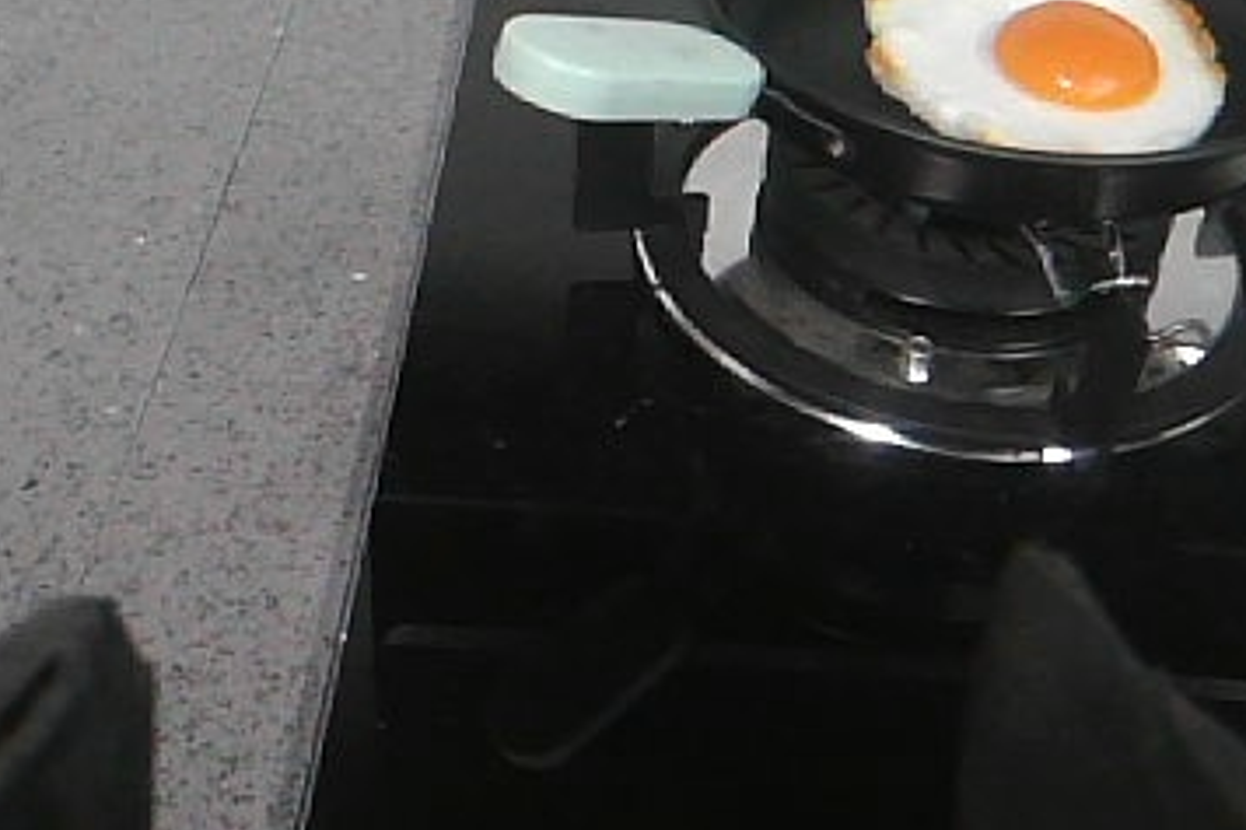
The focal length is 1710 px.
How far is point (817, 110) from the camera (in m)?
0.39
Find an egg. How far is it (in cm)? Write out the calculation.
Pixel: (1030, 43)
Opposite edges: (873, 43), (1212, 43)
Size in pixels = 1212 - 873 = 339 px
Real size: about 8.5 cm
Depth = focal length * real size / size in pixels = 1710 * 8.5 / 339 = 42.9 cm
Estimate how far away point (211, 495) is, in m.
0.41
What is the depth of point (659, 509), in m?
0.40
